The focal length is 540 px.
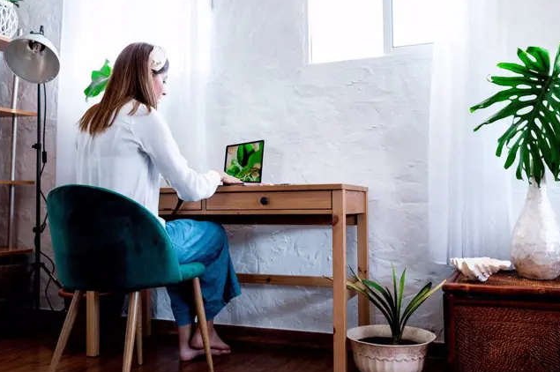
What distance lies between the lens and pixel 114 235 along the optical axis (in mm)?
1628

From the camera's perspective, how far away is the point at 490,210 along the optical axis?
2100 millimetres

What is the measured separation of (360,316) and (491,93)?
42.6 inches

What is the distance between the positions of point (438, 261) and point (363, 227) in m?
0.37

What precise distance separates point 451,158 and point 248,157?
35.8 inches

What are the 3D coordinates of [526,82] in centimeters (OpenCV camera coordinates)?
(84, -35, 182)

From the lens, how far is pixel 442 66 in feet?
7.26

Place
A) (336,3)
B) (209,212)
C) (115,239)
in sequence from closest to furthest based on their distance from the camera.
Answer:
(115,239)
(209,212)
(336,3)

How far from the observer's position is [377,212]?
8.02 ft

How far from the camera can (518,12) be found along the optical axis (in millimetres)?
2222

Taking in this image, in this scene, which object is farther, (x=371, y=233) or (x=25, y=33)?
(x=25, y=33)

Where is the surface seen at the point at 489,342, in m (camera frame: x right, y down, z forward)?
(0.66, 0.49, 1.70)

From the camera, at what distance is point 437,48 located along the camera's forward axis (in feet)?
7.35

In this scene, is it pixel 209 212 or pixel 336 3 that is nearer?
pixel 209 212

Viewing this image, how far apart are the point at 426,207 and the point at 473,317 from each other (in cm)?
72

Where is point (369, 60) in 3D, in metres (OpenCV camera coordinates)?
(0.41, -0.58, 2.50)

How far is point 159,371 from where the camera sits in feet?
7.05

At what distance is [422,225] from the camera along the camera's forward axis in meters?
2.36

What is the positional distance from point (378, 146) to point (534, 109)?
0.76 metres

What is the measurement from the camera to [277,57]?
2678mm

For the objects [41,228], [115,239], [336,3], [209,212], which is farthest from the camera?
[41,228]

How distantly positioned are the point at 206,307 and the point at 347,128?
1030mm

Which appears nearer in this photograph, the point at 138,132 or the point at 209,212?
the point at 138,132
